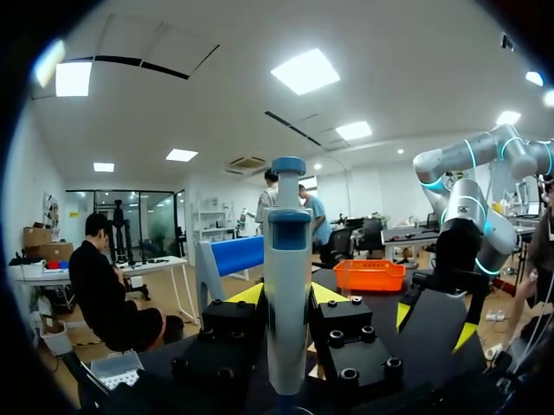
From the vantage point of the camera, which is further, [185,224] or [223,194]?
[223,194]

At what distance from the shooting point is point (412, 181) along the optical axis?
4.348m

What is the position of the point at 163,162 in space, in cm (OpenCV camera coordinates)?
(-286.7, -124.8, 347.6)

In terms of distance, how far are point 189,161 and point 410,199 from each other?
593.7cm

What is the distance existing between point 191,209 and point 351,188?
4.741 meters

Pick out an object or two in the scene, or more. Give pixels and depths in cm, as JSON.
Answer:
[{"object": "pipette", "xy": [287, 286], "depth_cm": 7.1}]

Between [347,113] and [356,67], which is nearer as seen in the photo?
[356,67]

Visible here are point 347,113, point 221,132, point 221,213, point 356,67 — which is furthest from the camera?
point 221,213

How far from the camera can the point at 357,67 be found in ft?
4.691

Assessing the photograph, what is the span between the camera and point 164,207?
16.462ft

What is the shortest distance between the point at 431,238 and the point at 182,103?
335.2cm

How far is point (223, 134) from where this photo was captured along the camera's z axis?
2.854m

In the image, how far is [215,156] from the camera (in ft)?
12.264

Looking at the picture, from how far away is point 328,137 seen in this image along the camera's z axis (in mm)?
3376

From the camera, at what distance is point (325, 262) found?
71.63 inches

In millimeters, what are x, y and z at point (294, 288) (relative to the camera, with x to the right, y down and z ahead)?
(4, 30, 71)

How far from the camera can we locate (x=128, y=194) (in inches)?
156.35

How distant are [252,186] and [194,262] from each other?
3.187 meters
